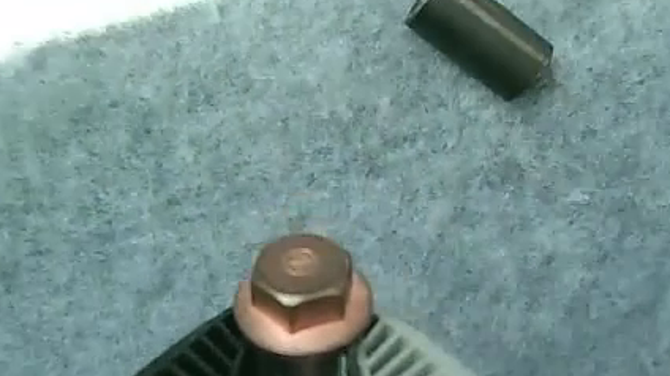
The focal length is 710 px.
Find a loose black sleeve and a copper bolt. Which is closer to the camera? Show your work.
Loose black sleeve: pixel (482, 30), depth ≈ 17.1 cm
Copper bolt: pixel (307, 362), depth ≈ 11.2 cm
Depths: 11.2 < 17.1
Closer to the camera: copper bolt
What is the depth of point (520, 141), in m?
0.194
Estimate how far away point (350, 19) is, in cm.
18.8
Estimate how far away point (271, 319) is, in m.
0.112
